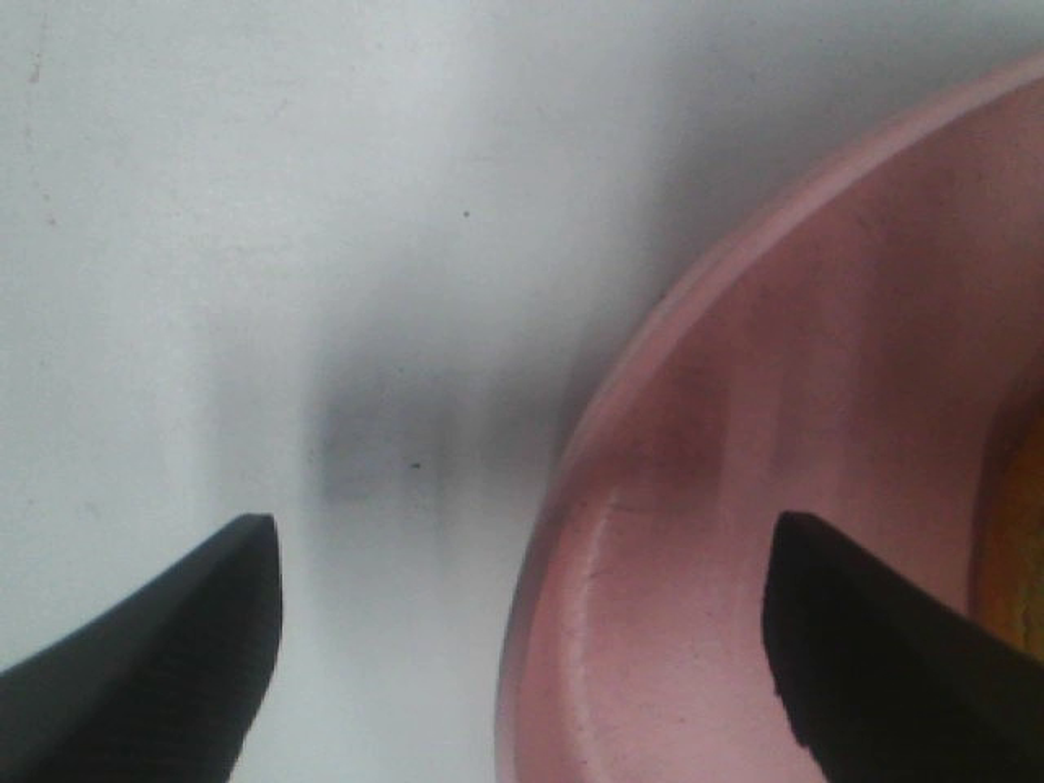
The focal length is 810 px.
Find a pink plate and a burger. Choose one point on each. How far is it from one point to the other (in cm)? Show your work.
Pink plate: pixel (685, 537), depth ≈ 14.3 cm
Burger: pixel (1021, 537), depth ≈ 13.5 cm
Offset across the image ≈ 5.4 cm
Depth offset = 14.3 - 13.5 = 0.8 cm
Total distance = sqrt(offset across the image^2 + depth offset^2) = sqrt(5.4^2 + 0.8^2) = 5.5 cm
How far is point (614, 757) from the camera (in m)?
0.152
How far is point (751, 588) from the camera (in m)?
0.146
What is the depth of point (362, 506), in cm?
14.5
